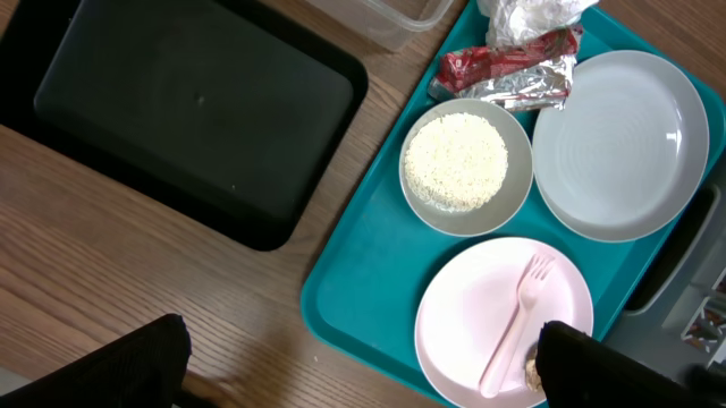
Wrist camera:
Input: Along the tool's pointing axis, how far past the tip is the teal tray at column 383, row 256?
Output: Approximately 239 mm.
Input: How far is it from the fingertips to the small grey-white bowl at column 472, row 222?
Output: Approximately 280 mm.
Input: How much farther forward along the approach axis is the foil wrapper at column 535, row 88 than the fingertips?
Output: Approximately 264 mm.
Input: By how much, and which way, is the foil wrapper at column 535, row 88 off to the side of the gripper?
Output: Right: 151 mm.
Input: Does reaching the teal tray at column 383, row 256 mean moving the hand left or right?
Output: Right.
